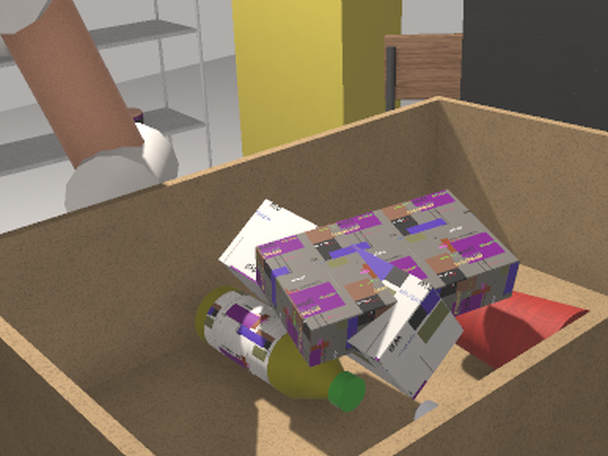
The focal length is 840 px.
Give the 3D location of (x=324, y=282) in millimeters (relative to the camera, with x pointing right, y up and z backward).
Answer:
(15, -40, -619)

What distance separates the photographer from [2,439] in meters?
0.59

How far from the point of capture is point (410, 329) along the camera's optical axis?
60.0cm

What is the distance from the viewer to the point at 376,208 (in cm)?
94.6

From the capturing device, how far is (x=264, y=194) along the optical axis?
827mm

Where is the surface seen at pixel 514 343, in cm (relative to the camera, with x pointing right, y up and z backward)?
(17.1, -9.4, -69.2)

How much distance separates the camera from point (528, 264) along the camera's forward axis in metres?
0.94

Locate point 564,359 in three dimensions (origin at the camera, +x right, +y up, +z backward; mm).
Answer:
(150, -76, -492)

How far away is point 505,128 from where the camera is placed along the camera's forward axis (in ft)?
2.98

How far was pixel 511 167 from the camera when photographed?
0.92 m

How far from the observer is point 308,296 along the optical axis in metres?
0.61

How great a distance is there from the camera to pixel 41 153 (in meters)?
1.98
